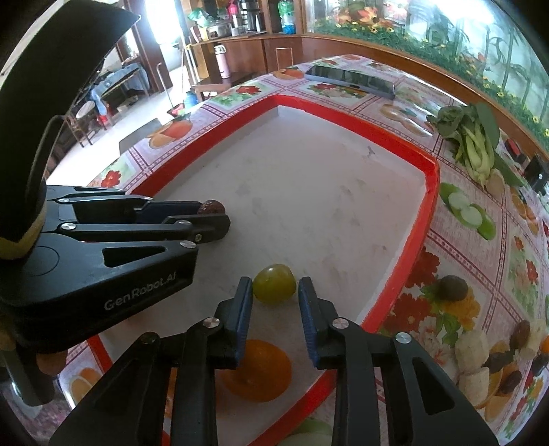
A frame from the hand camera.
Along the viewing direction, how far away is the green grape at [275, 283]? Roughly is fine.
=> 11 cm
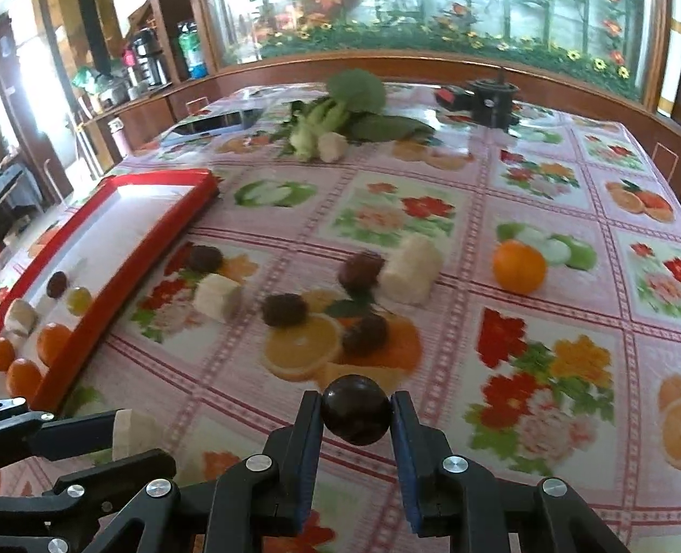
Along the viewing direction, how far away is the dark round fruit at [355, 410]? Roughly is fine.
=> 10 cm
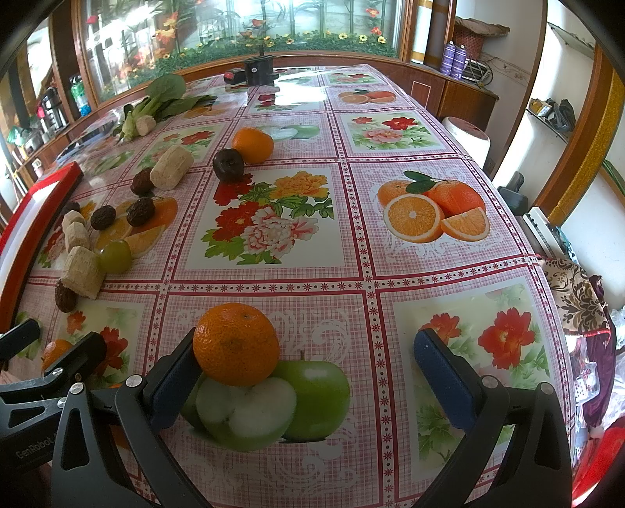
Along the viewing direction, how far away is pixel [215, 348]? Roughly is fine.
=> 8 cm
